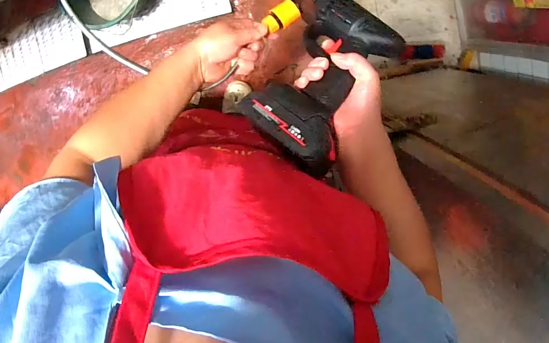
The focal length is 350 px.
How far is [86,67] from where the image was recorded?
114.2cm

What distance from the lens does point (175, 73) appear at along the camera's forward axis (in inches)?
15.25

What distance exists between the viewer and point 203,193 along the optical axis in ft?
0.800

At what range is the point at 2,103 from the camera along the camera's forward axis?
107.5cm

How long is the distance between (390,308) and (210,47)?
35.4cm

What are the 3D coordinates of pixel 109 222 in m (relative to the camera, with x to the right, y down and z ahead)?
(-0.102, 0.033, 0.196)

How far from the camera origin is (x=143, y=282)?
0.597ft

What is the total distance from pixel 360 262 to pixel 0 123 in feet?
4.952

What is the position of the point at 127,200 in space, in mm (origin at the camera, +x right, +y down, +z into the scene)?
(-105, 22, 231)

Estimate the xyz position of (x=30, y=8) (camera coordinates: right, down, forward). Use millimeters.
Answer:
(-974, -630, 1004)

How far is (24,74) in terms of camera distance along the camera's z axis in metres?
1.106

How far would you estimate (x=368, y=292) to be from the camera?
22.1 centimetres

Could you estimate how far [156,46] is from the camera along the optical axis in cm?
114.2

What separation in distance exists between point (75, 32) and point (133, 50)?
0.872 ft

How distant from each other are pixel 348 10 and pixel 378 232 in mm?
275

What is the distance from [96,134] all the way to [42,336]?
232mm

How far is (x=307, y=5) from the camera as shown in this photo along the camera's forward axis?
431 millimetres
